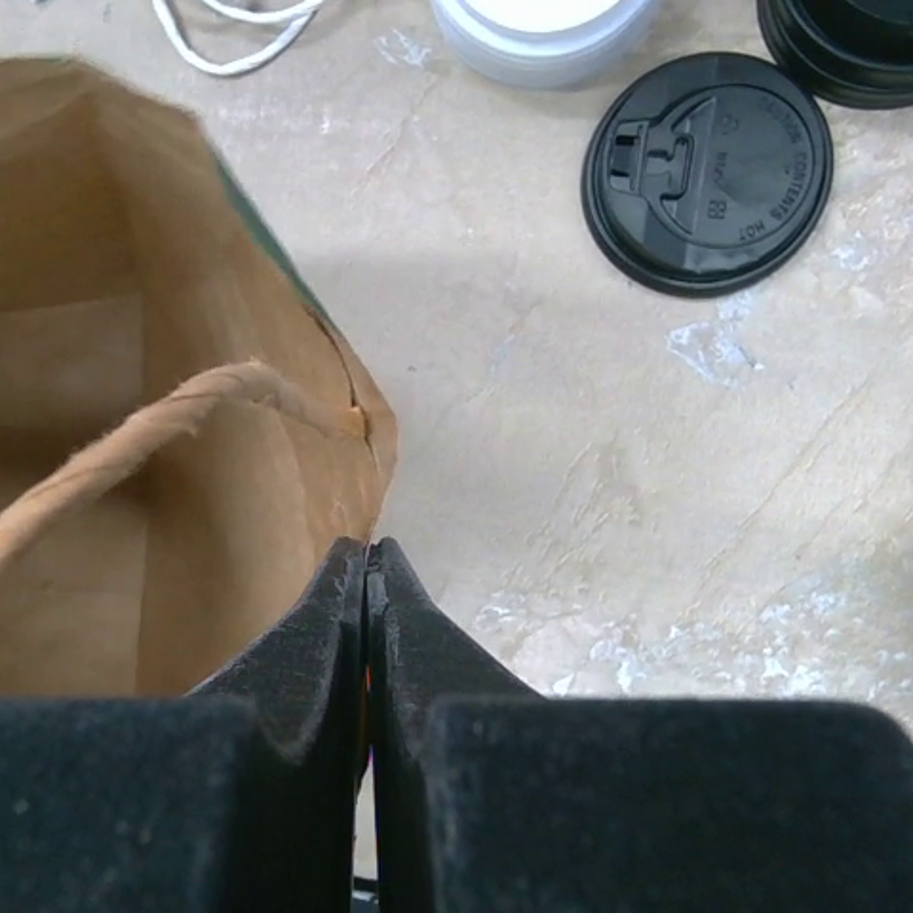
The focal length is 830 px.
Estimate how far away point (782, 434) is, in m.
0.32
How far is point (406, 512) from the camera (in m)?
0.35
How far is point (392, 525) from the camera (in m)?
0.35
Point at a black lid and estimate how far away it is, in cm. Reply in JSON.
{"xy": [710, 151], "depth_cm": 30.1}
